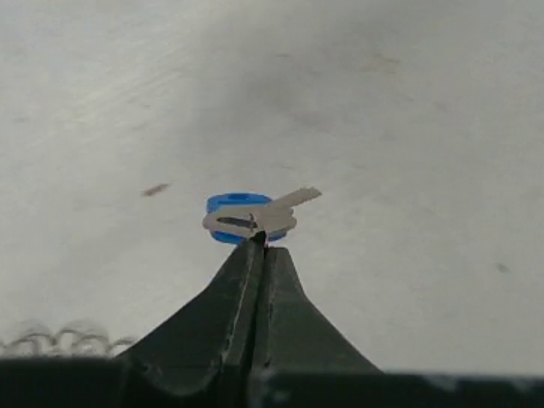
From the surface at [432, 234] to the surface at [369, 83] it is 0.085 meters.
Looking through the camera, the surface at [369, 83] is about 0.283 meters away.
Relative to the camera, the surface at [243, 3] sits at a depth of 0.270 meters.
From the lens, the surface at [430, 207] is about 0.301 meters away.
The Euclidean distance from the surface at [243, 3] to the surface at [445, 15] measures 0.096 meters.
